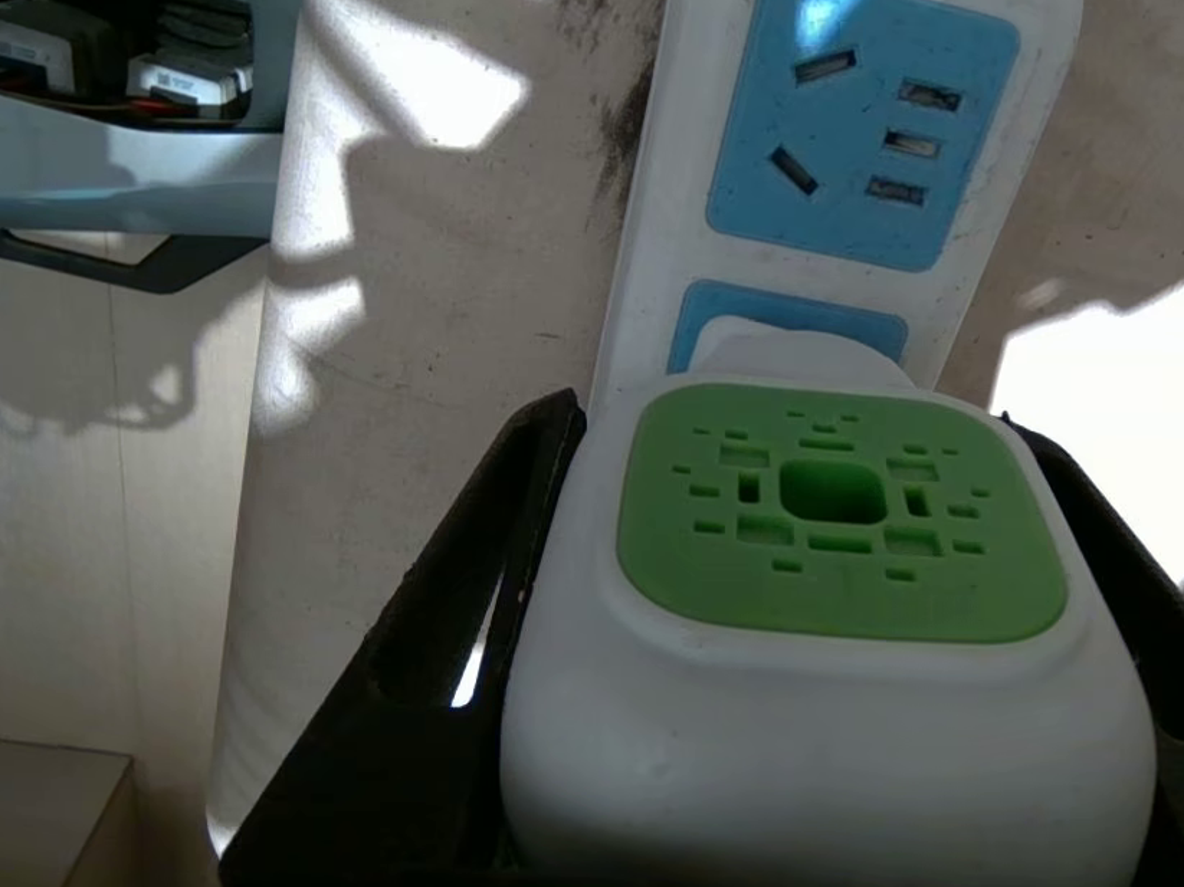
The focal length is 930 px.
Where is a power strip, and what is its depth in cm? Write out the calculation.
Location: (852, 86)
Endpoints: (642, 142), (1005, 211)
Size in pixels = √((1005 − 642)² + (211 − 142)²) = 369 px
True size ≈ 5.2 cm
Distance = focal length × true size ÷ size in pixels = 930 × 5.2 ÷ 369 = 13.1 cm
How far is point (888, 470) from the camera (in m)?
0.089
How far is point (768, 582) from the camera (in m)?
0.077
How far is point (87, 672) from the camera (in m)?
1.221
